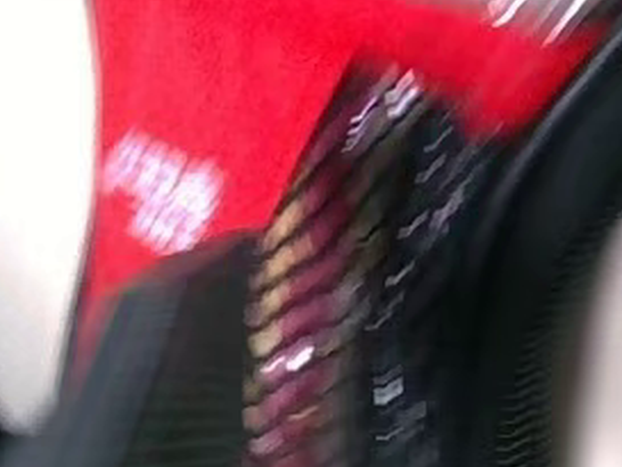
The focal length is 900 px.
[request] Distance from the spot at (290, 183) to the spot at (105, 404)? Measure in inches. Digits only.
[reply] 1.9
[request] Which of the spot at (525, 87) and the spot at (233, 203) is the camera farther from?
[reply] spot at (233, 203)
[request] Estimate how far the spot at (304, 119) lies from the spot at (233, 203) in the physical scene. Measure in inches. Digits only.
[reply] 0.6
[request] What's the distance from my viewpoint to the spot at (304, 119)? Measure in inches. Digits only.
[reply] 4.4
